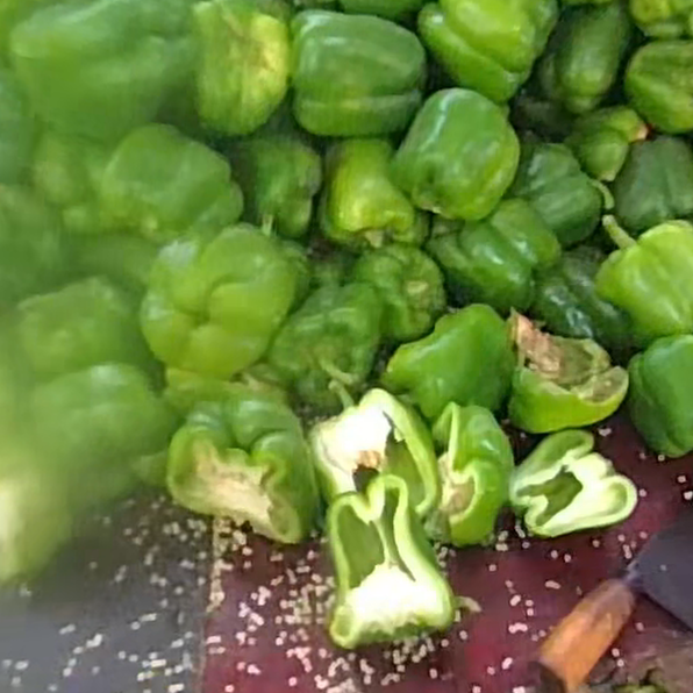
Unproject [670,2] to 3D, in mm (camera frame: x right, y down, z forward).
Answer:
(259, -275, 697)

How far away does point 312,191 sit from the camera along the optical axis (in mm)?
742

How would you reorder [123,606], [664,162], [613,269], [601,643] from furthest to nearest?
[664,162]
[613,269]
[123,606]
[601,643]

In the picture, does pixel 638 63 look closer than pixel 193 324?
No

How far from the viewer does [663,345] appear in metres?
0.64

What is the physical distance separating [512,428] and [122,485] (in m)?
0.28

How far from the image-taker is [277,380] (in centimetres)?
67.7

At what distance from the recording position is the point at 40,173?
2.287ft

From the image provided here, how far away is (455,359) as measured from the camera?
630 mm

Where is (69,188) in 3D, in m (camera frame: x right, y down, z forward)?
(-0.198, -0.113, 0.690)

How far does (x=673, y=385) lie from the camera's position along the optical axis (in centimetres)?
61.4

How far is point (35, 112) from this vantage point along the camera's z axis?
675 mm

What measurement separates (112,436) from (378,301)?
8.46 inches

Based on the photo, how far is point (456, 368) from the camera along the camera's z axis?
628 mm

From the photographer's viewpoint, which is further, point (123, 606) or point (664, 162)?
point (664, 162)

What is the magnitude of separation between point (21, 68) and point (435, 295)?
0.34 m

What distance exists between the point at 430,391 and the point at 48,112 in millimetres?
329

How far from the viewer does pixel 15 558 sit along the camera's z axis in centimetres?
60.7

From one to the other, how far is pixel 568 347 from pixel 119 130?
379 mm

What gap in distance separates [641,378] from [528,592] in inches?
7.20

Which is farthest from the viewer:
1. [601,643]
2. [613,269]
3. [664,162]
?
[664,162]

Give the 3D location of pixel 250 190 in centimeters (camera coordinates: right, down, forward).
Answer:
(-7.2, -12.0, 71.6)

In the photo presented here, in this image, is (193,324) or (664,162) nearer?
(193,324)
